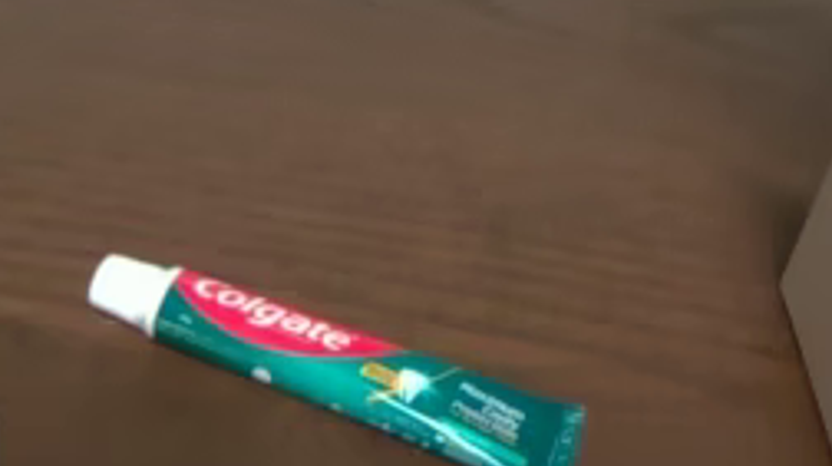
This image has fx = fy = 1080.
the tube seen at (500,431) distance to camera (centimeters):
29.6
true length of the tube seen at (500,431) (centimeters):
14.7
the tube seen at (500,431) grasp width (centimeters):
2.2
